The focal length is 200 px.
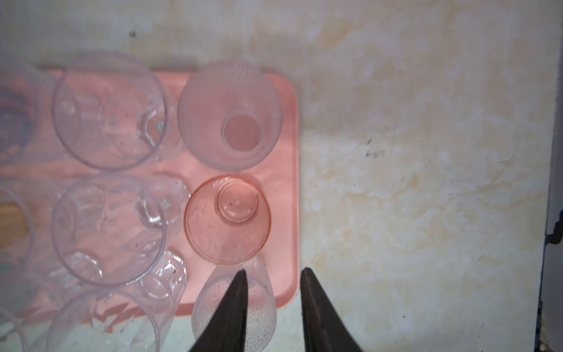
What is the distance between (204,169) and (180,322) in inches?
7.24

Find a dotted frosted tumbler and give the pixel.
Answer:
(261, 311)

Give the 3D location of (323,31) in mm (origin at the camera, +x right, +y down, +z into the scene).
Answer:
(64, -161, 250)

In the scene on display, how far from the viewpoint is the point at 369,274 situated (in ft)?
0.87

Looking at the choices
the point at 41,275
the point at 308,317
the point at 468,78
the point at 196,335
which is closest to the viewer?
the point at 308,317

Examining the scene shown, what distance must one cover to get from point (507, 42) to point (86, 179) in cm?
56.7

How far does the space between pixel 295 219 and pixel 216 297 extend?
120mm

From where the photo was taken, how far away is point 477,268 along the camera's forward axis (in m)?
0.28

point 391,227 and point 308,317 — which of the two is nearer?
point 308,317

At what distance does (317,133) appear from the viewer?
0.25 m

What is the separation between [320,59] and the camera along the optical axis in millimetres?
251

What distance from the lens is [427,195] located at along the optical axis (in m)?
0.27

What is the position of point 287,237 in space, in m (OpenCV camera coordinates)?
(0.017, 0.084, 0.253)

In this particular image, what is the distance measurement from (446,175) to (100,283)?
462mm

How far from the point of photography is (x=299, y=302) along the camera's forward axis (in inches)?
10.23

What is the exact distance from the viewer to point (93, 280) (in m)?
0.24

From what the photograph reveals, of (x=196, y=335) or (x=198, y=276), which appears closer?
(x=196, y=335)

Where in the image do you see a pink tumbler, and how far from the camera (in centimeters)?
[226,219], 24.7 centimeters

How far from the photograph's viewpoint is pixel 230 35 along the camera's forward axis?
0.798ft
